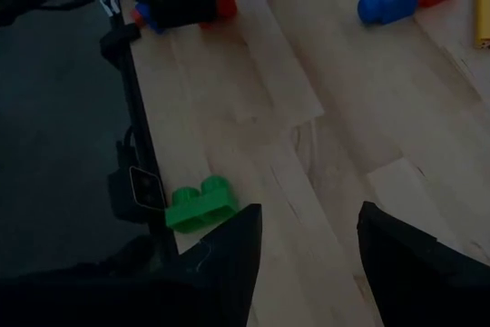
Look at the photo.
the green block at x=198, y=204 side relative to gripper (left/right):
left
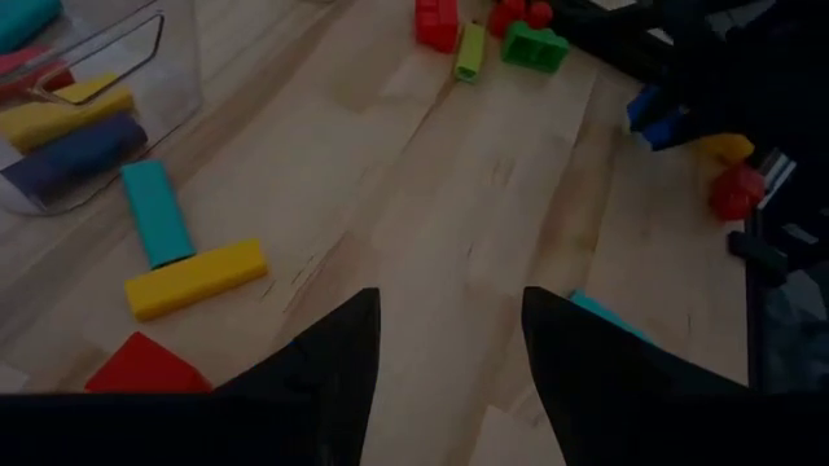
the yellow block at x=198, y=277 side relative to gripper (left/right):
left
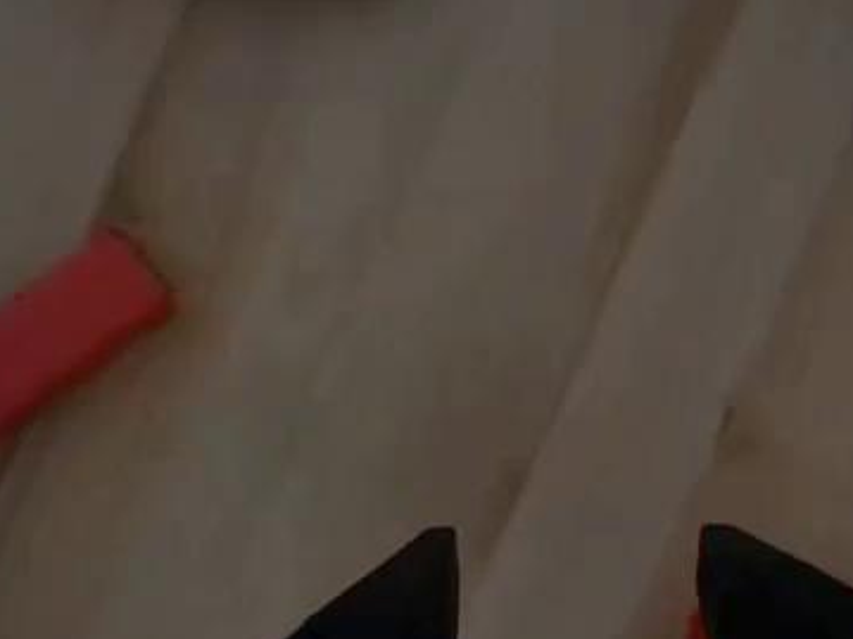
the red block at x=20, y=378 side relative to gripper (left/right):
left
